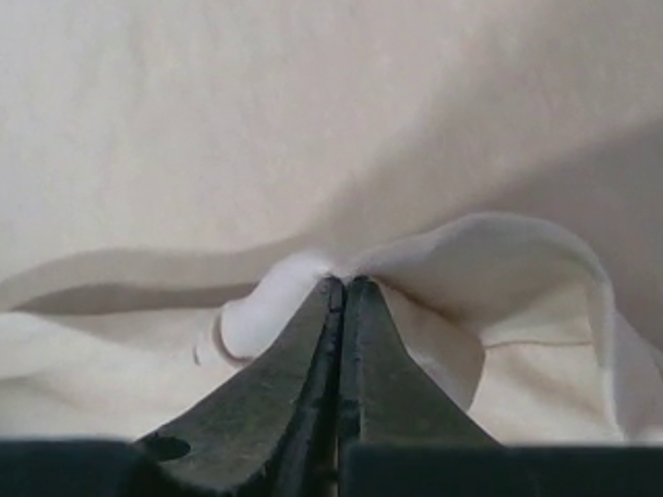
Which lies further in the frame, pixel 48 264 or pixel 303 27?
pixel 48 264

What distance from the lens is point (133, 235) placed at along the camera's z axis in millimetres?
400

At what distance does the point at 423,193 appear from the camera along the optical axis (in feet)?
0.965

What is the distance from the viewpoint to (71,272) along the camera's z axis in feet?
1.448

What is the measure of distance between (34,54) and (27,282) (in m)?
0.138

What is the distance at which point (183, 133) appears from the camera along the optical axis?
0.356m

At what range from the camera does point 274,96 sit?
31.9 cm

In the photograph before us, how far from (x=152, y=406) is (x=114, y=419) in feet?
0.114

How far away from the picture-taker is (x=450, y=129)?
0.278 m

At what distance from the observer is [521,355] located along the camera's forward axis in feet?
0.917

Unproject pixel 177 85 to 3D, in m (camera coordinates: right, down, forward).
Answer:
(-0.066, -0.070, 0.348)

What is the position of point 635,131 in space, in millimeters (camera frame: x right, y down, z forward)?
(93, -36, 242)

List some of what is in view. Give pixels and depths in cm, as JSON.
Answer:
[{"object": "tan cloth", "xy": [382, 15], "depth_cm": 27.9}]

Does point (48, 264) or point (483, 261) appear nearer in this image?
point (483, 261)

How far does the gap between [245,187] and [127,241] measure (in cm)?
9.0

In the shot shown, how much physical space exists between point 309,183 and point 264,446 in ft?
0.823

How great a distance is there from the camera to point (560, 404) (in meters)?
0.280

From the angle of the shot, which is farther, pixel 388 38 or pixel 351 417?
pixel 388 38
